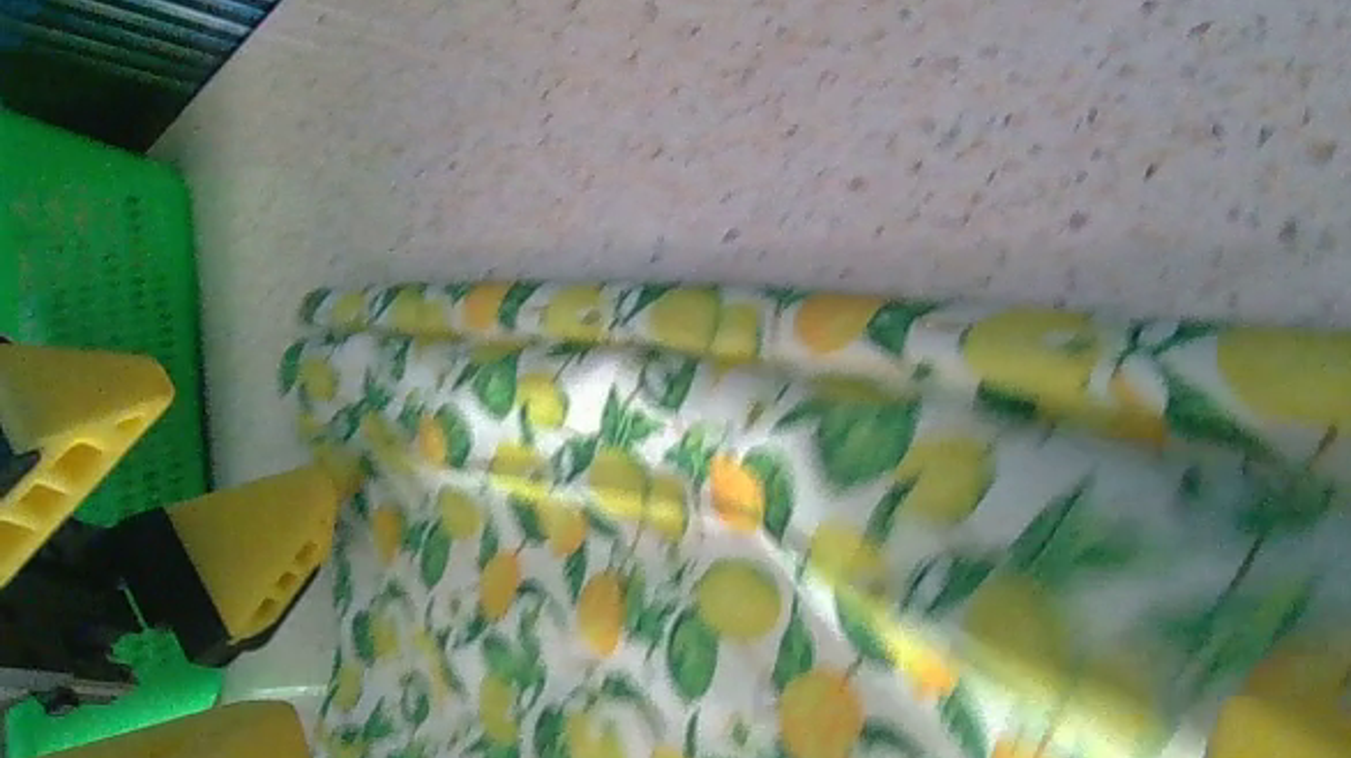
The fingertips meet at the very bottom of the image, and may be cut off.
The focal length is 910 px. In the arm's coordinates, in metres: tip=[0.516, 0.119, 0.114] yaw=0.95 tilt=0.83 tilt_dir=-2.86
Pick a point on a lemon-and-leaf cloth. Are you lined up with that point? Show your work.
Lemon-and-leaf cloth: pixel (796, 620)
Spot straight below the gripper: (1061, 616)
Offset right in the picture ≈ -0.069 m
Offset up in the picture ≈ -0.012 m
Picture right, in the arm's axes = (cos(yaw), sin(yaw)) = (cos(0.95), sin(0.95)) = (0.582, 0.813)
Picture up, in the arm's axes = (-sin(yaw), cos(yaw)) = (-0.813, 0.582)
Move = offset right × picture right + offset up × picture up = -0.069 × (0.582, 0.813) + (-0.012) × (-0.813, 0.582) = (-0.030, -0.063) m
New position = tip + move = (0.516, 0.119) + (-0.030, -0.063) = (0.486, 0.056) m
Distance to move = √((-0.030)² + (-0.063)²) = 0.070 m
Lined up (within 0.02 m)? 0.070 ≥ 0.02, so no
